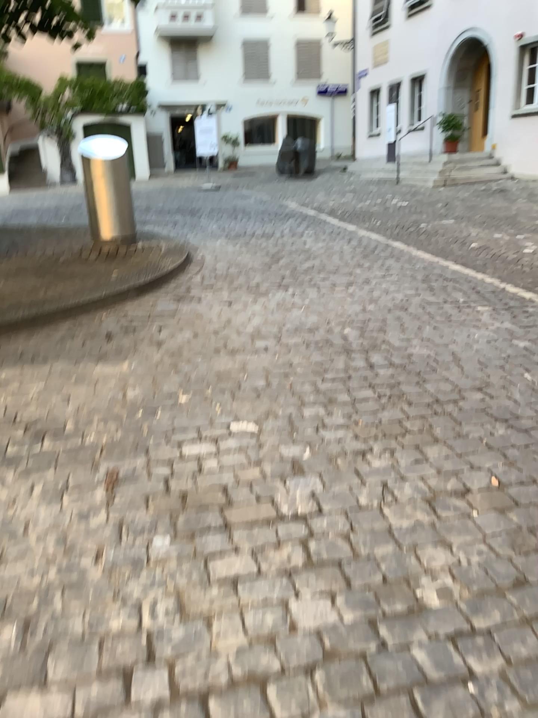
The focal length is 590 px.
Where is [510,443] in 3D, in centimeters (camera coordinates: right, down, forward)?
(113, 43, 278)

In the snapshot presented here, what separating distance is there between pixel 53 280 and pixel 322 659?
13.1 feet

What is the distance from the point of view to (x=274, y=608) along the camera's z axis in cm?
176

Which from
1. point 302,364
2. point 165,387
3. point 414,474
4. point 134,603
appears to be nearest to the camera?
point 134,603

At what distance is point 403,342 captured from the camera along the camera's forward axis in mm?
4055

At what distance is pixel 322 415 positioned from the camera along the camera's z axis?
9.86 feet

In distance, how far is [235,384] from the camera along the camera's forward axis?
3.34 metres

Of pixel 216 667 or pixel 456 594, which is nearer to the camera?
pixel 216 667

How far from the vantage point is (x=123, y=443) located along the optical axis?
2.69m

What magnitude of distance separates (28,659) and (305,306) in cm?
356

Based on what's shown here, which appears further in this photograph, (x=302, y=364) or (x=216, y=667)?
(x=302, y=364)

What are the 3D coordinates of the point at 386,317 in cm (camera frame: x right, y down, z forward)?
(91, -26, 457)

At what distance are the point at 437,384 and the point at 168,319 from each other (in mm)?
2001

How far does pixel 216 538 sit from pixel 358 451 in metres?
0.86

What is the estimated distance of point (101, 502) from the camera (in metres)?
2.25

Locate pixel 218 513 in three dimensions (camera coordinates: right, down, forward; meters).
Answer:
(-0.18, 0.60, 2.21)

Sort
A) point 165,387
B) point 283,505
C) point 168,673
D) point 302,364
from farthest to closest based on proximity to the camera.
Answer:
point 302,364 → point 165,387 → point 283,505 → point 168,673

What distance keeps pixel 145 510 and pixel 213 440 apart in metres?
0.59

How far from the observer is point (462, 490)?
2395 millimetres

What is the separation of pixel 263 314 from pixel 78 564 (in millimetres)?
2870

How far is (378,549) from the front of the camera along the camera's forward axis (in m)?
2.04

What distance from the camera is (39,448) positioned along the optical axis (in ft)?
8.59
